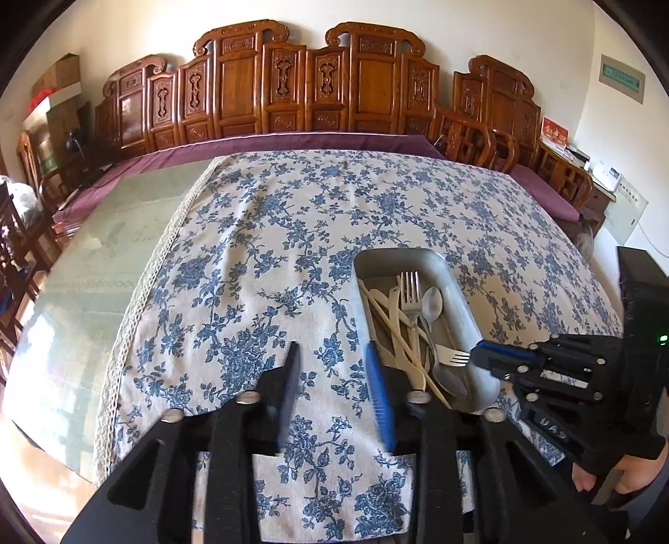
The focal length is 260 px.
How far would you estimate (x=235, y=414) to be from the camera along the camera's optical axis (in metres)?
0.073

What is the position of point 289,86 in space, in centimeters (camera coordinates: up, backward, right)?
(99.7, -99.8, -22.5)

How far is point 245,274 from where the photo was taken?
0.345m

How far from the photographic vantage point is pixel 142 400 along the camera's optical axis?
8.36 inches

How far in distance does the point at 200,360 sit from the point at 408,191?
1.659 feet

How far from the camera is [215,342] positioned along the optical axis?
27.3 centimetres

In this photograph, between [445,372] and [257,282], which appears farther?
[257,282]

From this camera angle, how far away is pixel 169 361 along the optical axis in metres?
0.251

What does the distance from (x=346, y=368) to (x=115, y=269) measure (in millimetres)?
431

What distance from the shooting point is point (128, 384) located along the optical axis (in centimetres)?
22.0

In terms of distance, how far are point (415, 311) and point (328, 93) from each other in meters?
1.240

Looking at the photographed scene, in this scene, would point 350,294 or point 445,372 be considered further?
point 350,294

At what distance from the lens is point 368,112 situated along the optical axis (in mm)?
1102

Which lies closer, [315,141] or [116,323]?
[116,323]

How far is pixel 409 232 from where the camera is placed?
1.396ft

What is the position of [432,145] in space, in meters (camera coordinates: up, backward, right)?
(0.700, -1.090, 0.492)

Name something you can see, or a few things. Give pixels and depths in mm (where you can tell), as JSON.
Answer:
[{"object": "metal fork", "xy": [450, 356], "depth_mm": 268}, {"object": "glass tabletop", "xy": [92, 251]}, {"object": "blue floral tablecloth", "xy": [259, 272], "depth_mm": 350}, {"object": "chopstick", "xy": [397, 335], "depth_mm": 267}]

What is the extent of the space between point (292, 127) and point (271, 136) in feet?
0.435
